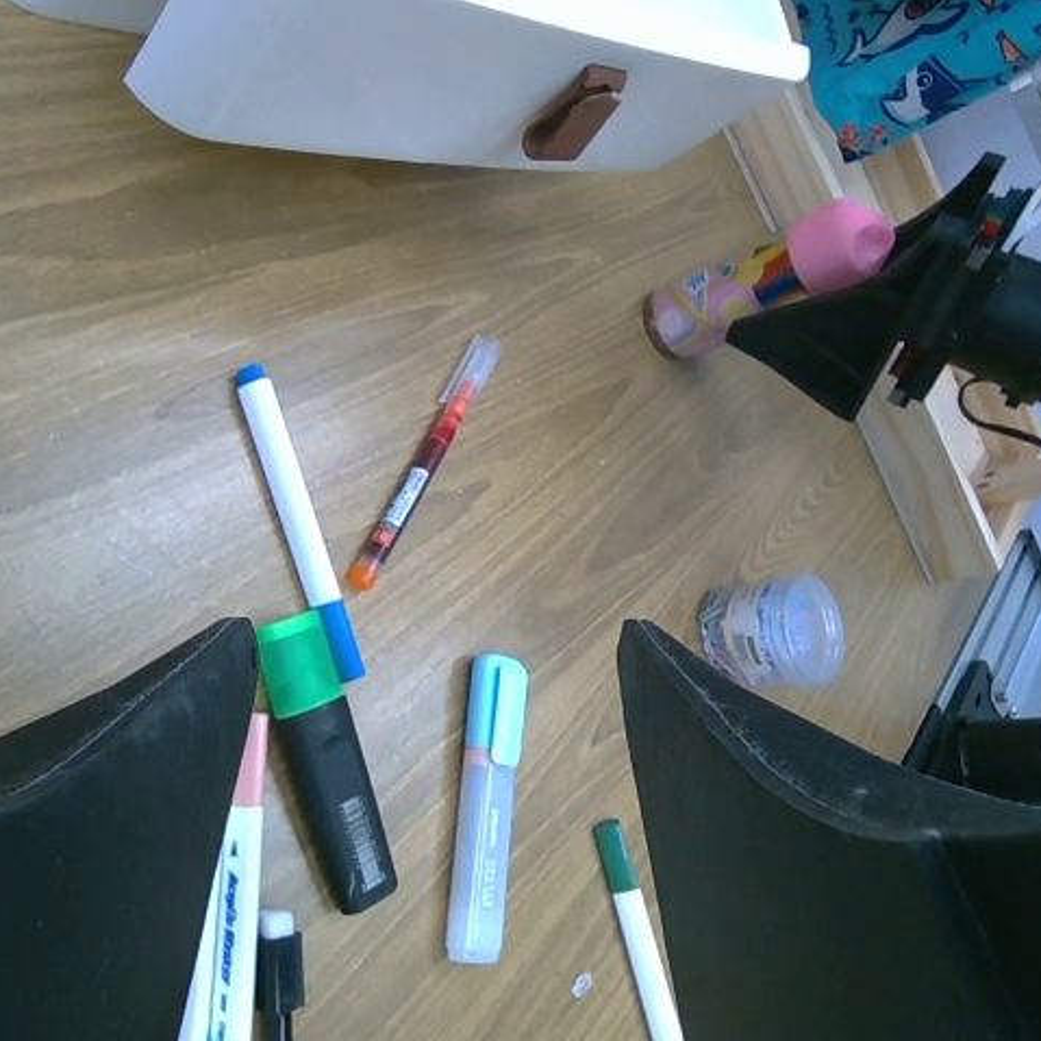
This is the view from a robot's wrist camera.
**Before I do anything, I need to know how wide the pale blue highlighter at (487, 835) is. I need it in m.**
0.022 m

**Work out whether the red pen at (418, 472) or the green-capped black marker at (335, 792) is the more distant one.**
the red pen

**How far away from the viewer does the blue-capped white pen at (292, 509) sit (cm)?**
31.6 cm

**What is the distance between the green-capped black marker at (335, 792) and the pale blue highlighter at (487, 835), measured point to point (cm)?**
7.2 cm

